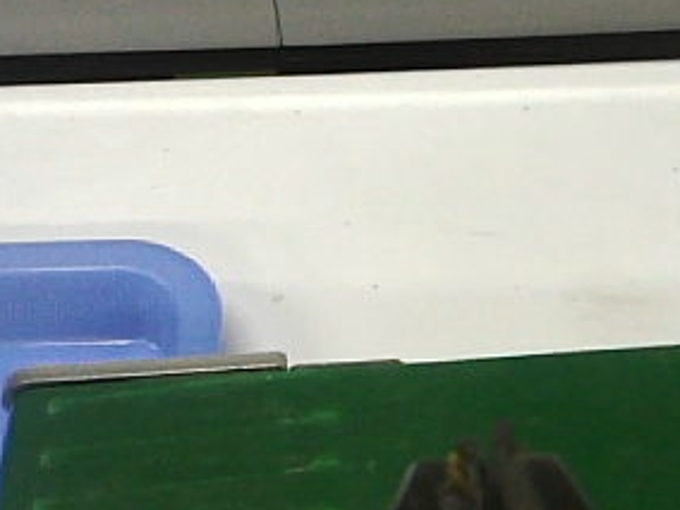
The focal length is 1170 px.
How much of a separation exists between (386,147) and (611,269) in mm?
106

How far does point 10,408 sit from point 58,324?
0.272ft

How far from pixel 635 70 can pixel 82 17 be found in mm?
229

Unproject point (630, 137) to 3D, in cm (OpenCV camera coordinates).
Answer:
(11.8, -4.8, 47.0)

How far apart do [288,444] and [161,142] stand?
0.197 metres

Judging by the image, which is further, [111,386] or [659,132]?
[659,132]

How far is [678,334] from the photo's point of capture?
0.411m

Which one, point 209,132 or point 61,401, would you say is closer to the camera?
point 61,401

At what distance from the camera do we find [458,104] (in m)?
0.488

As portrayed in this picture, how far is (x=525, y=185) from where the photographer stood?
45.9cm

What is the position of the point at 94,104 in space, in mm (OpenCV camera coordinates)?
(-100, -62, 501)

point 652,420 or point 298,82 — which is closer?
point 652,420

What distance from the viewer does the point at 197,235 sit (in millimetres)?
454

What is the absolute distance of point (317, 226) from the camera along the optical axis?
1.488 feet

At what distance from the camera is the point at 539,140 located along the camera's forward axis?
0.473 meters

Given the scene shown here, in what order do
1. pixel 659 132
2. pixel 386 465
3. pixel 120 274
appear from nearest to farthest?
pixel 386 465 → pixel 120 274 → pixel 659 132

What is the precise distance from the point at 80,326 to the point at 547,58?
0.742 ft

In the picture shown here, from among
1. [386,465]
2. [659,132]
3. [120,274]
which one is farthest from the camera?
[659,132]

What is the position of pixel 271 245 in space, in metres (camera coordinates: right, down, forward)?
(-0.025, -0.004, 0.449)

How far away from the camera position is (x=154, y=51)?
0.515 meters

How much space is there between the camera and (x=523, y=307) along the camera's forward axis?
1.389ft

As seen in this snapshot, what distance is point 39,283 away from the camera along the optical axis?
412 mm
